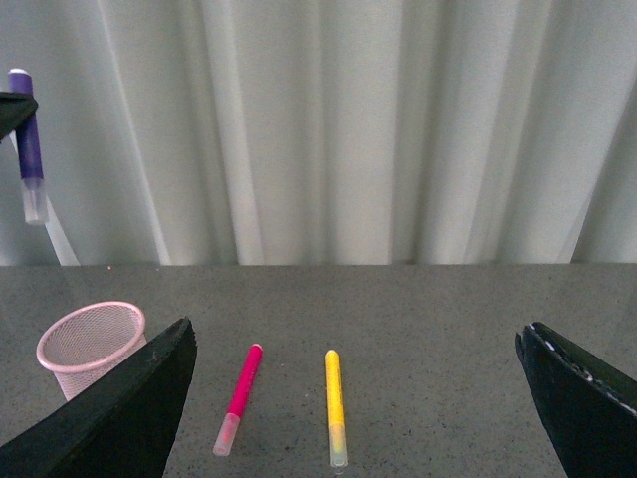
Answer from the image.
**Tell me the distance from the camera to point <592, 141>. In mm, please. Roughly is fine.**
543

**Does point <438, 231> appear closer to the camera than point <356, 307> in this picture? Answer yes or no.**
no

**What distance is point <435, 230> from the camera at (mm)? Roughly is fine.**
652

